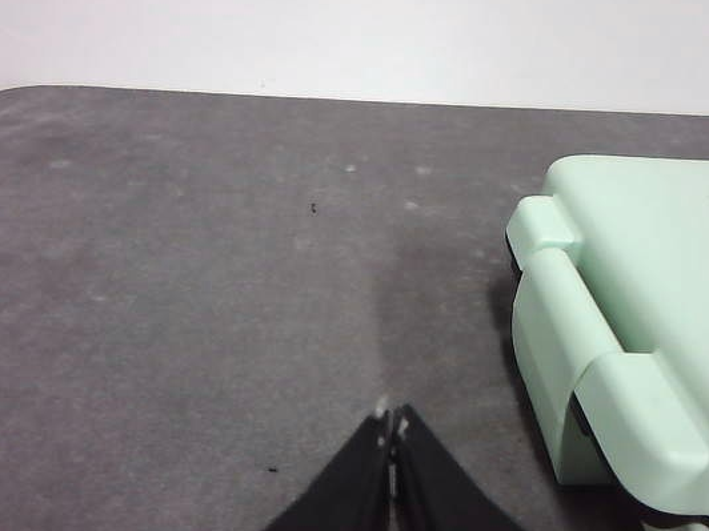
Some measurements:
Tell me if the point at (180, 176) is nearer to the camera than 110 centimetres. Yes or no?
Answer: Yes.
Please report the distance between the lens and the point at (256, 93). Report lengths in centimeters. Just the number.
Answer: 69.0
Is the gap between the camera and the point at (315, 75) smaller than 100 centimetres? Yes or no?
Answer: Yes.
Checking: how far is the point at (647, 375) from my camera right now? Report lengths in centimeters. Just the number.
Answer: 19.2
